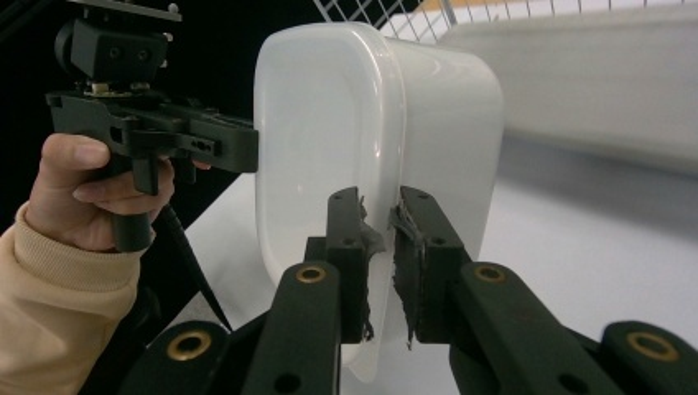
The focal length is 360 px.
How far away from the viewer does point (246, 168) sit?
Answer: About 19.5 cm from the camera.
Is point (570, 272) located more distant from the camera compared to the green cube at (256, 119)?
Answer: No green cube in view, so I can't say.
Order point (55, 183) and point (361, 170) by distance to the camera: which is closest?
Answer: Point (361, 170) is the nearer one.
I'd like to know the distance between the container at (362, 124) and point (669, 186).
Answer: I get 22.7 cm.
